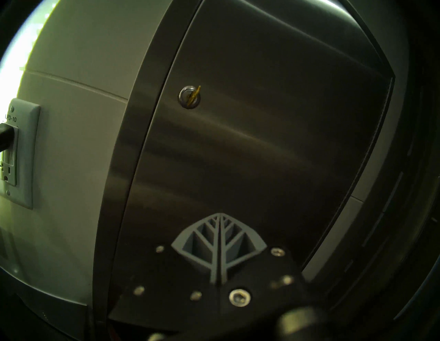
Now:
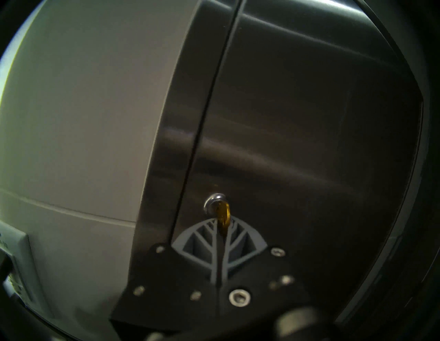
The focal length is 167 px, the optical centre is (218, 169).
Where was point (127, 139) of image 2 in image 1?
[137, 36]
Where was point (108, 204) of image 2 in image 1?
[116, 75]
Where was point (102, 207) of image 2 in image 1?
[112, 77]
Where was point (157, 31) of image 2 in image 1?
out of view
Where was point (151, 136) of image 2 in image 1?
[151, 36]
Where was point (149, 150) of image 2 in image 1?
[149, 44]
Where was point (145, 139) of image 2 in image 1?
[148, 37]
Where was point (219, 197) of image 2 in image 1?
[191, 88]
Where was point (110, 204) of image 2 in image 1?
[118, 75]
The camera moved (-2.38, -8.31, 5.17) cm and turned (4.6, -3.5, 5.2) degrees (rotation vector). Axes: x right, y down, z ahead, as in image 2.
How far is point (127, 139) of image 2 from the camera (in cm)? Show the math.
Same point in image 1: (137, 36)
Lens distortion: too large to triangulate
Depth by eye ≈ 8.6 cm
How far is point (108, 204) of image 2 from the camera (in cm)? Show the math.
Same point in image 1: (116, 75)
Lens distortion: too large to triangulate
Depth by eye ≈ 9.0 cm
